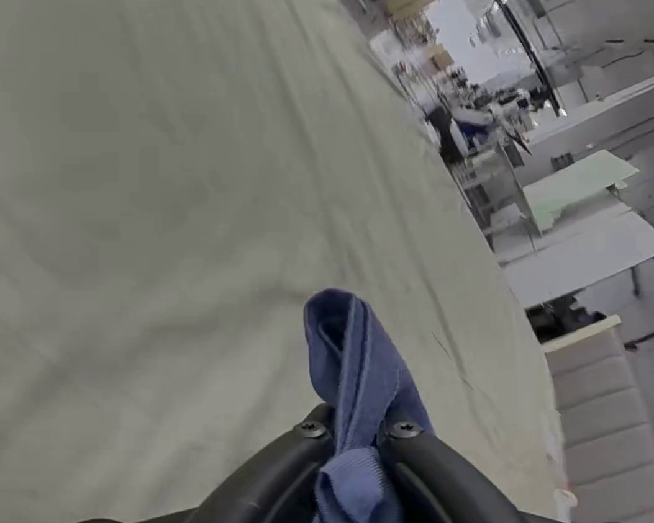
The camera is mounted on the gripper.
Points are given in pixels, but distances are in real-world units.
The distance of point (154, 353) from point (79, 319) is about 3.9 centimeters.
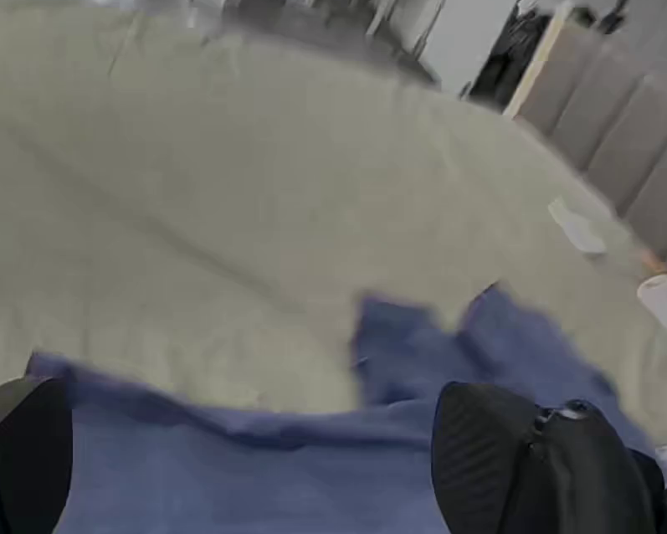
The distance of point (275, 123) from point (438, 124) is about 44.8 centimeters.
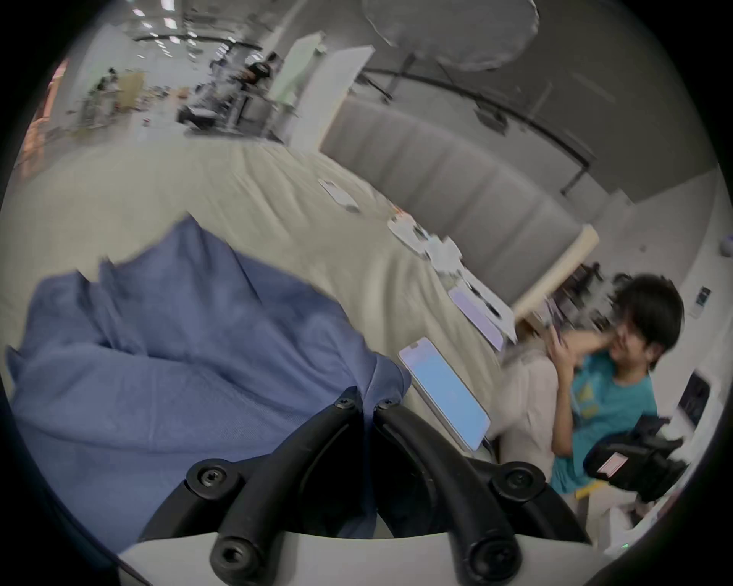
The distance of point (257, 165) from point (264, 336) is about 54.2 centimeters.
